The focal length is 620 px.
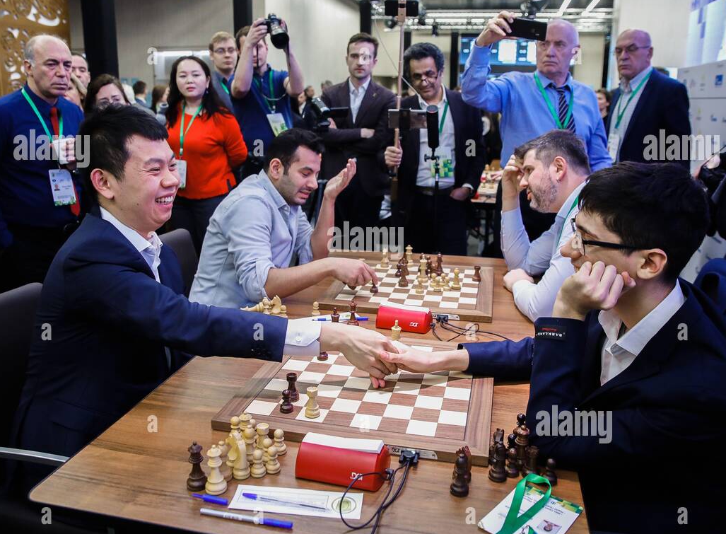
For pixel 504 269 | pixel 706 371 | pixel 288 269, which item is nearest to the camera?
pixel 706 371

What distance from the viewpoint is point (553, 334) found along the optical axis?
1478mm

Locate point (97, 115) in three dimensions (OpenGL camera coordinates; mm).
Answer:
(-783, 445, -1836)

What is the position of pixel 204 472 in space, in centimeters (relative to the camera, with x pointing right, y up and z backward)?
(-33, -42, -128)

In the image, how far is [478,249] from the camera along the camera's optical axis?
285 inches

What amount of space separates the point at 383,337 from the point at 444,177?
2595 millimetres

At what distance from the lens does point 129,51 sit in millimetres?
12670

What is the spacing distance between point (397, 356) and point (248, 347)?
0.41 m

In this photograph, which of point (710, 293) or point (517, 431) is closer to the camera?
point (517, 431)

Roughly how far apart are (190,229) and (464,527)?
3459 mm

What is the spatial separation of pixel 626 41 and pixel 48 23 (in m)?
5.19

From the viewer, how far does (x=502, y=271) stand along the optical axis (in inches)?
119

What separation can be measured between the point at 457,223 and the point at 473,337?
2.18 meters

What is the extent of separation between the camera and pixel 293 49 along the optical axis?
13363mm

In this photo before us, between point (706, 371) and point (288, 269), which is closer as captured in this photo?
point (706, 371)

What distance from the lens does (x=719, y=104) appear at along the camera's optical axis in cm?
449

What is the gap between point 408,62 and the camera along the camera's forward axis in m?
4.21

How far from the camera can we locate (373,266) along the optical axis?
9.90 feet

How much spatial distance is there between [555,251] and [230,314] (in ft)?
4.48

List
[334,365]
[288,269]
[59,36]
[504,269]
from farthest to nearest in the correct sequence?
[59,36]
[504,269]
[288,269]
[334,365]

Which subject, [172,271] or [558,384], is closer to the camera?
[558,384]

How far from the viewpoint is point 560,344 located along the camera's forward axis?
4.82ft

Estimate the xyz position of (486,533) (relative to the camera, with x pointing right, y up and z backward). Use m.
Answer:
(0.23, -0.49, -1.14)
